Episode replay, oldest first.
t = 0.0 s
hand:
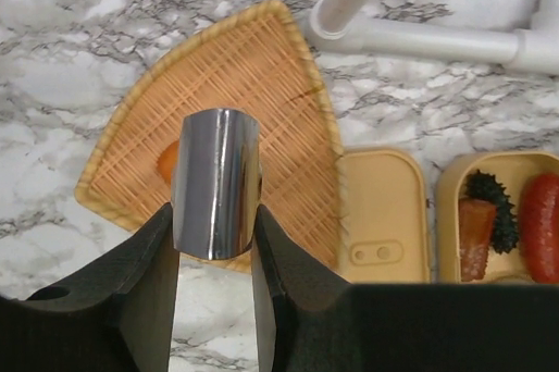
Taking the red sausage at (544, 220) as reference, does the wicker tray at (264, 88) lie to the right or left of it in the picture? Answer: left
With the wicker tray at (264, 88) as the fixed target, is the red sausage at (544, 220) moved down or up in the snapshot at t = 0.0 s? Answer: up
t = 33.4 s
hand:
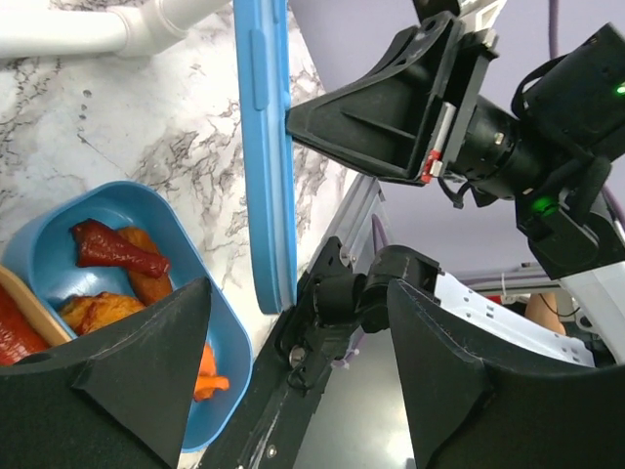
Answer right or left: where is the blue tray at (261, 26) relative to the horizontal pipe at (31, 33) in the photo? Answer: right
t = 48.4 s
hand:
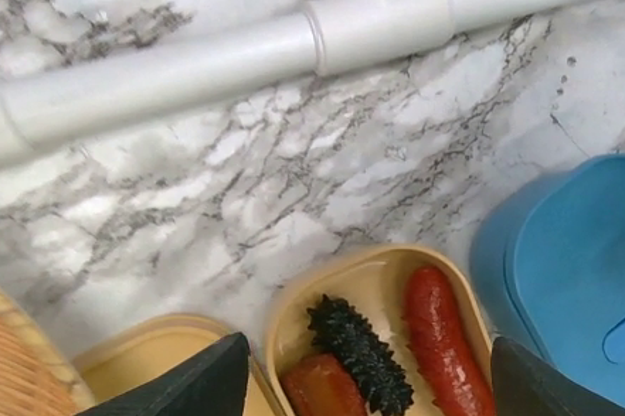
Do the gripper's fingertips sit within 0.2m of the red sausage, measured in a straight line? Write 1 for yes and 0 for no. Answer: 1
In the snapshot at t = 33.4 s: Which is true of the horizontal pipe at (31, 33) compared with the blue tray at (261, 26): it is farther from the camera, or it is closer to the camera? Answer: farther
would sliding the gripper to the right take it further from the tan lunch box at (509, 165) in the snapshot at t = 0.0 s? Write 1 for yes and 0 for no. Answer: 0
